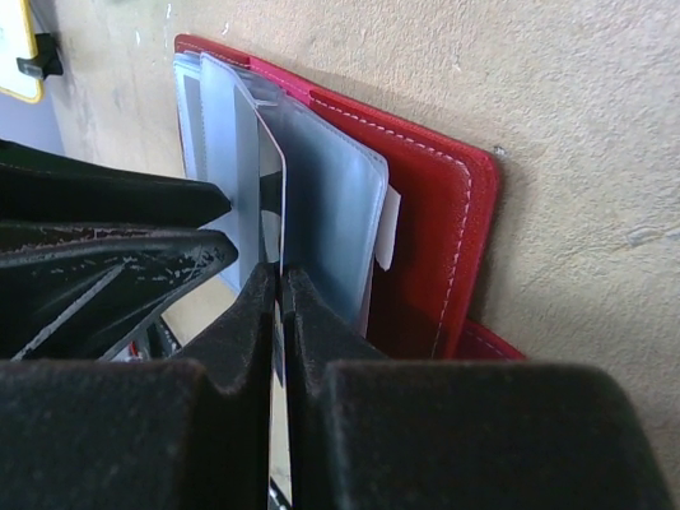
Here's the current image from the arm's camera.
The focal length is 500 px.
If I wanted my jaws lined up with the dark-red cover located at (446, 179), how far would I slide sideways? Use cm. Answer: Just about 3.5 centimetres to the right.
Say the depth of the dark-red cover. Use cm. Answer: 10.5 centimetres from the camera.
